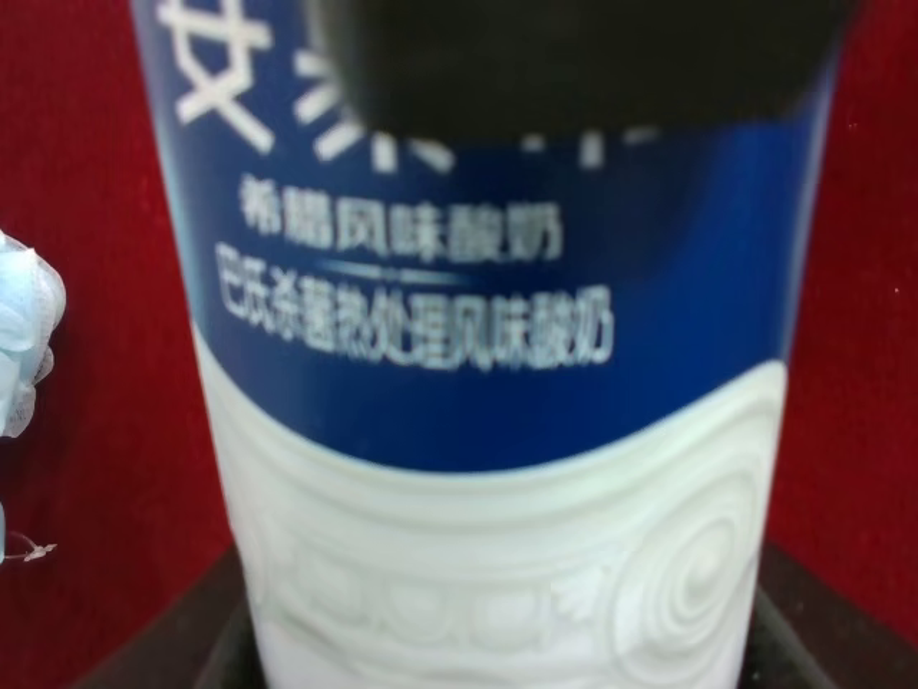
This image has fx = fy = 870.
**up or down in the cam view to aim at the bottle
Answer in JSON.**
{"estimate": "up"}

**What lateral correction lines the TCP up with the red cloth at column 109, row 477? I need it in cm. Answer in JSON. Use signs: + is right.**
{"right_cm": -15.4}

